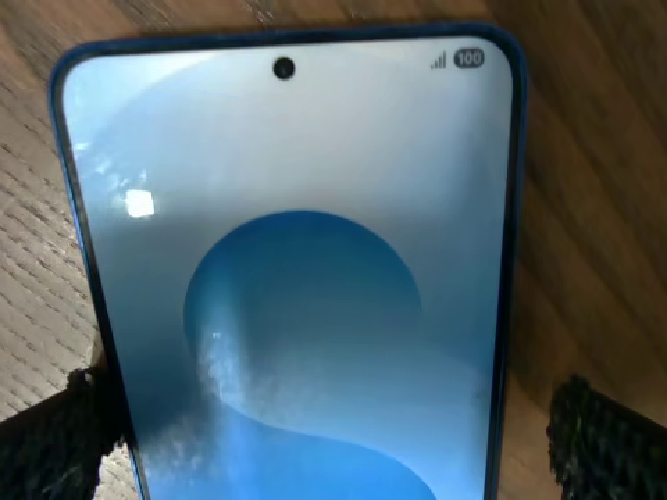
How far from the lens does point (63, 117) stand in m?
0.07

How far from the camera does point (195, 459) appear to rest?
0.09 meters

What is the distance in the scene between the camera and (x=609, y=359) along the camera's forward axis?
9.6 centimetres

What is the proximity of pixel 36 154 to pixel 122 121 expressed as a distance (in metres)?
0.02

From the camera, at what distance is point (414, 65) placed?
0.237 feet

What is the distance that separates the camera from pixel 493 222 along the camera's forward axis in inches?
3.15

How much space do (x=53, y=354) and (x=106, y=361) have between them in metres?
0.01

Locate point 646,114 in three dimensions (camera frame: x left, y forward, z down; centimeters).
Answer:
(-5.6, 8.0, -2.4)

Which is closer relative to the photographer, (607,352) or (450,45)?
(450,45)

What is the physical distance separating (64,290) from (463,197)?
77mm

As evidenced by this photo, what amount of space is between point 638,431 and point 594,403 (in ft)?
0.04

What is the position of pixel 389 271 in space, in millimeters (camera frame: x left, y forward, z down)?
(-10, 82, 4)

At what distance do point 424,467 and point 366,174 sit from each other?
0.207 feet

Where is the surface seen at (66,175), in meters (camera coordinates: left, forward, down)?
(0.046, 0.076, -0.013)

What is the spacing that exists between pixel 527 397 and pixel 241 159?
7.8cm

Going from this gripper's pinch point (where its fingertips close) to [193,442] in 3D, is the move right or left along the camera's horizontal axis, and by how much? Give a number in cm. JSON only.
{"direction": "left", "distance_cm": 2.7}

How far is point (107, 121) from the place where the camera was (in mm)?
73

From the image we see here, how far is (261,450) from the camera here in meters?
0.09

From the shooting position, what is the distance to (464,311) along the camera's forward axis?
0.279 ft

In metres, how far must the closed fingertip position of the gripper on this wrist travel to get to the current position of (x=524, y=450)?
0.05

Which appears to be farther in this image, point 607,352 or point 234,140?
point 607,352

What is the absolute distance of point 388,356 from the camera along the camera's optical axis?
8.7cm

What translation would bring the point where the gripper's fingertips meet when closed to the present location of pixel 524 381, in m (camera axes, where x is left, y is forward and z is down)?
(-0.042, 0.001, -0.006)
